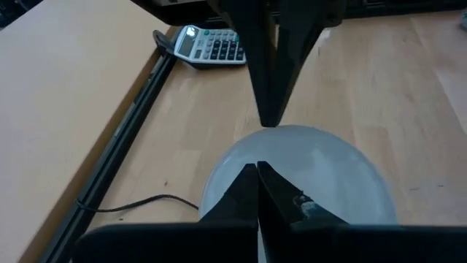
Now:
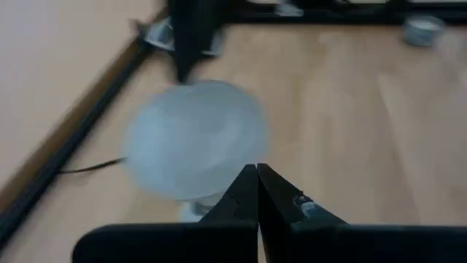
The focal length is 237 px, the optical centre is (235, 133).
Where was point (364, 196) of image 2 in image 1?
hidden
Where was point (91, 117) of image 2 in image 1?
[121, 144]
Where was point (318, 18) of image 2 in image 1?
[353, 10]
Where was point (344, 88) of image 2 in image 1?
[396, 92]
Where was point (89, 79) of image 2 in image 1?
[113, 99]
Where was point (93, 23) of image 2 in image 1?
[110, 35]
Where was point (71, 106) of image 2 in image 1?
[99, 131]
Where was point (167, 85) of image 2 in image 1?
[195, 100]
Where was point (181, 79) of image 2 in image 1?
moved
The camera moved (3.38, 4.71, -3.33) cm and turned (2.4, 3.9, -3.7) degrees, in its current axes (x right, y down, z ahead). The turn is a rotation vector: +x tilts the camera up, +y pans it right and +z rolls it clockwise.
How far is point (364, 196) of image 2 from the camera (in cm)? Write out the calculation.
In image 1: hidden, so can't triangulate
Depth by eye ≈ 28.7 cm
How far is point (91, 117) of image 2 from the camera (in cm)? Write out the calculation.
In image 1: (121, 144)
Lens distortion: small
With the camera's turn undone = (121, 144) rotated by (-2.4, -3.9, 3.7) degrees = (99, 146)
Parallax in y = 146 − 117 = 29 px
Pixels from centre = 146 − 133 = 13 px
Depth = (focal length × move down − pixels from centre × move ahead) / parallax = (237 × 4.71 − 13 × (-3.33)) / 29 = (1116.27 − (-43.29)) / 29 = 1159.56 / 29 = 40.0 cm
